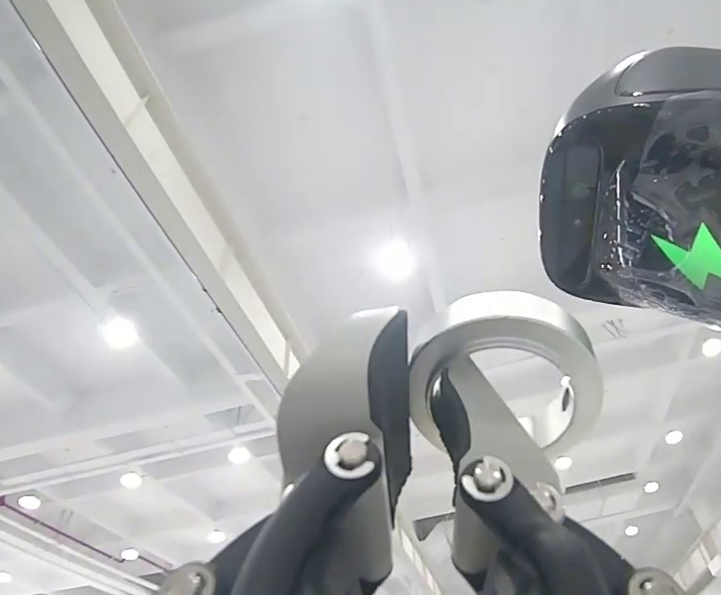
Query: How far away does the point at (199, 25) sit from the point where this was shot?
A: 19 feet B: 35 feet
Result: A: 19 feet
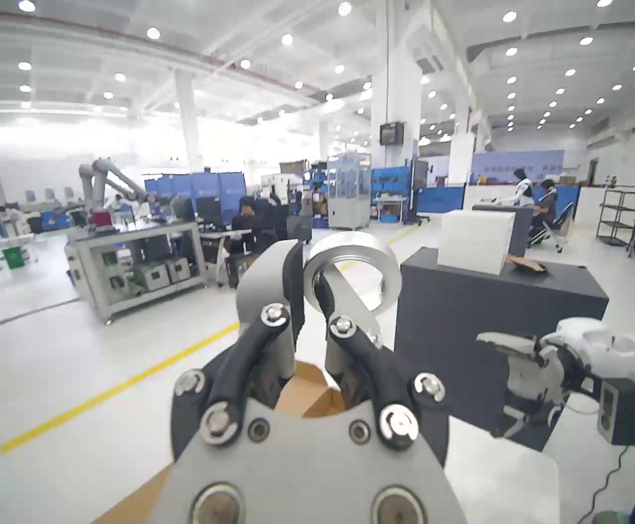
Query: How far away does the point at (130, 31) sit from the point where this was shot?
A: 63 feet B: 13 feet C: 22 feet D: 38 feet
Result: B: 13 feet
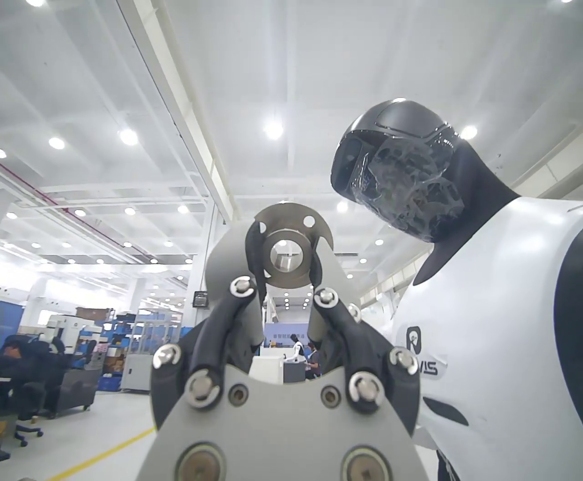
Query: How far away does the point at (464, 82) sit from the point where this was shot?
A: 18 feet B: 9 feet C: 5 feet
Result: A: 18 feet
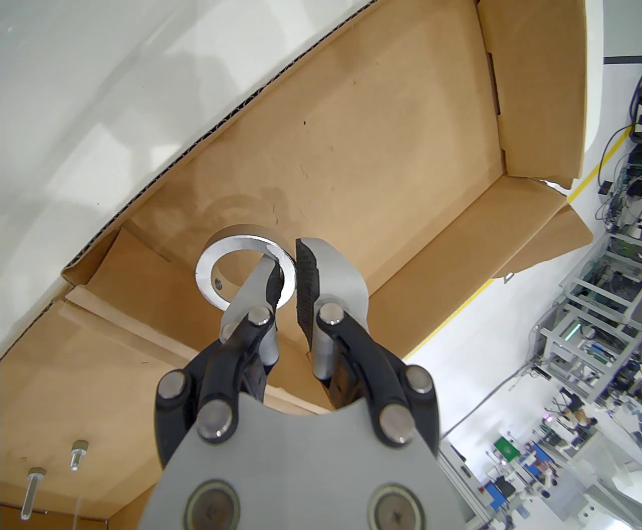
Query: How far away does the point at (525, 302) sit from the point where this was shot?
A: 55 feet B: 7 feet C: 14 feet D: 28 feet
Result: B: 7 feet
